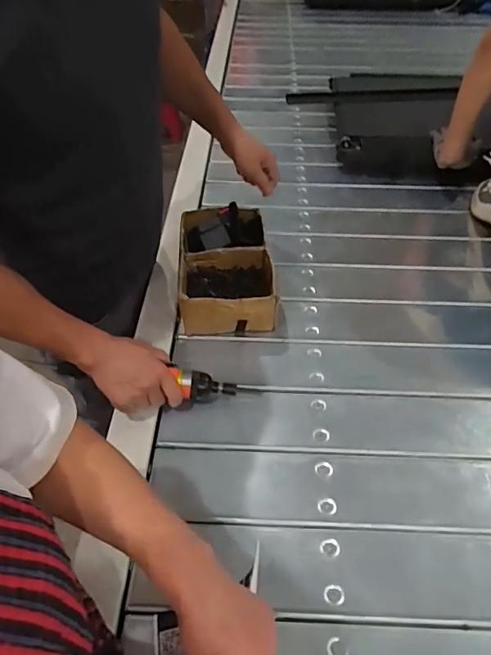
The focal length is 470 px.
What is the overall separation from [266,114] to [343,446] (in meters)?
1.207

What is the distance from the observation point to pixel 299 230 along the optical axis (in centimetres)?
103.1

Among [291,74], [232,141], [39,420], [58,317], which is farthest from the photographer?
[291,74]

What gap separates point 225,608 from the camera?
349mm

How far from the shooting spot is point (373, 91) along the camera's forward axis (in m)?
1.430

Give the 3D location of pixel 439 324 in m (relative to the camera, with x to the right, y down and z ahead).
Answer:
(0.340, -0.005, 0.830)

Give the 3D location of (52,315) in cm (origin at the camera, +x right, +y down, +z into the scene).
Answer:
(-24.1, -1.5, 59.2)

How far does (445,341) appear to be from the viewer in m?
0.800

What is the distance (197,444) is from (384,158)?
898mm

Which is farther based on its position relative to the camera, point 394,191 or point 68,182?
point 394,191

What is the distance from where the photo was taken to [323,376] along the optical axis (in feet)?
2.436

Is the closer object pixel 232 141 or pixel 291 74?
pixel 232 141

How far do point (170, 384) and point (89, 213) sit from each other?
0.268 meters

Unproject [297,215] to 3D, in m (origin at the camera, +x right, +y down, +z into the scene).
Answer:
(0.118, -0.255, 1.081)

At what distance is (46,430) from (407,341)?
0.624 metres

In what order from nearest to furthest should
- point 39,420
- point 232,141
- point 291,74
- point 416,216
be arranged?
point 39,420 < point 232,141 < point 416,216 < point 291,74

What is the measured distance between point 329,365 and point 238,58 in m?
1.867

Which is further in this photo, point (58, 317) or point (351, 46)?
point (351, 46)

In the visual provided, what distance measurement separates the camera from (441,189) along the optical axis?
116.1 centimetres

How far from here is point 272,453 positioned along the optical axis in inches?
25.71

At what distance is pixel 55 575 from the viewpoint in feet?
0.868

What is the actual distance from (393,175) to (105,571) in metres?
1.060

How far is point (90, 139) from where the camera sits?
0.575 meters
